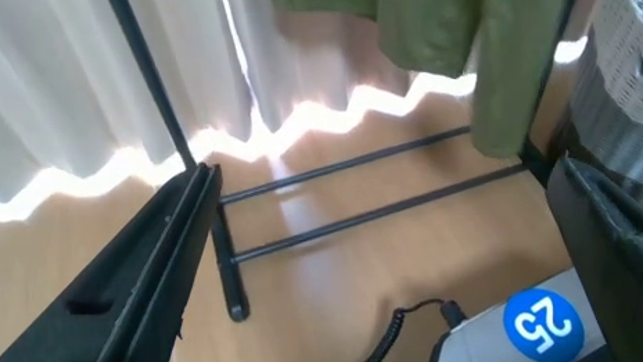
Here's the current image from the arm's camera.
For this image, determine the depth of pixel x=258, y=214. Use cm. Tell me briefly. The depth of pixel x=258, y=214 is 105.2 cm.
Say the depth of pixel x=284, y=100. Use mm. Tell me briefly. Measured from the camera, pixel x=284, y=100 is 1077 mm away.
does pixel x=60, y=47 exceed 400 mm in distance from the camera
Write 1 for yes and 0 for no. 1
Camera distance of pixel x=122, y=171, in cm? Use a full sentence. In this image, the depth of pixel x=122, y=171 is roughly 115.2 cm.
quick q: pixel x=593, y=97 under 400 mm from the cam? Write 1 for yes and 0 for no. 0
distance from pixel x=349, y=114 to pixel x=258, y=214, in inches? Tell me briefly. From pixel x=349, y=114 to pixel x=258, y=214 it is 13.6 in.
